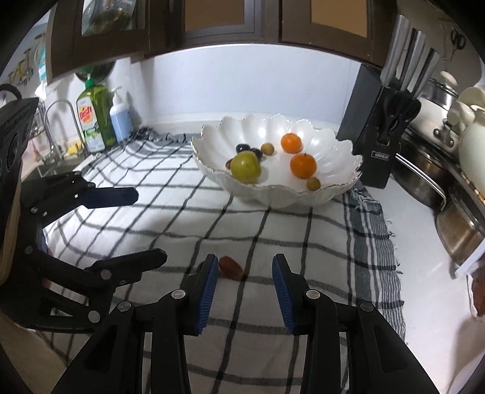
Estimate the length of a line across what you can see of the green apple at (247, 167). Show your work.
Actual span ~ 4.5 cm
Endpoints: (230, 167), (260, 167)
Apparent span = 260 - 230 = 30 px
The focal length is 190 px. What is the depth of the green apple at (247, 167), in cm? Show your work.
Depth = focal length * actual span / apparent span = 190 * 4.5 / 30 = 28.5 cm
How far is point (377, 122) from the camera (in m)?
0.24
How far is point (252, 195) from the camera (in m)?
0.22
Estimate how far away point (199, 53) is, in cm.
33.2
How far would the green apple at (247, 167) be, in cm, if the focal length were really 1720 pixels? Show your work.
Depth = focal length * actual span / apparent span = 1720 * 4.5 / 30 = 258.0 cm
